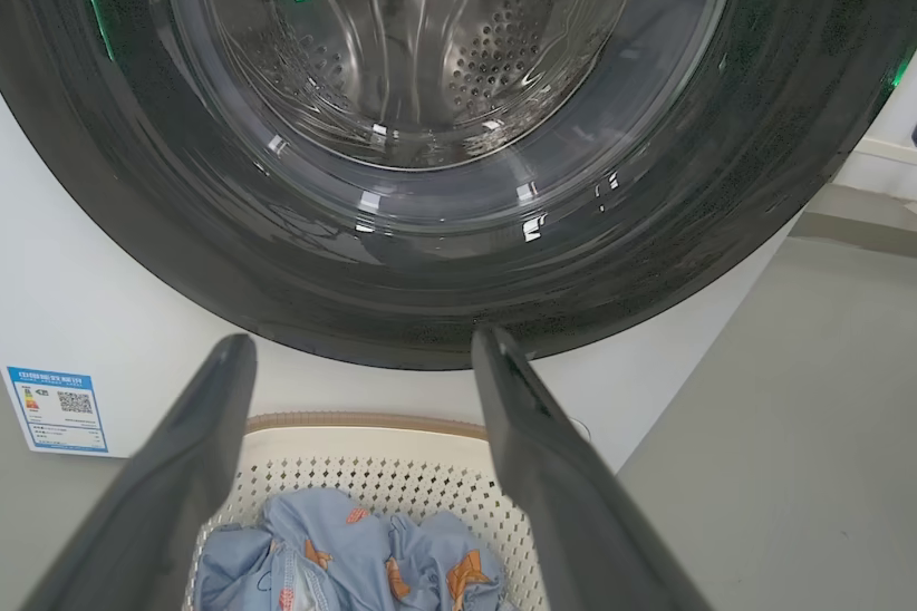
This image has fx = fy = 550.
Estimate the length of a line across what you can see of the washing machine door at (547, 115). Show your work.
True size ≈ 46.0 cm
Edge pixels: (15, 115), (874, 115)
Size in the image = 874 - 15 = 859 px
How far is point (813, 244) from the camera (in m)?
1.24
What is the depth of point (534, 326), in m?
0.37
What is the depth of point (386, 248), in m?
0.36
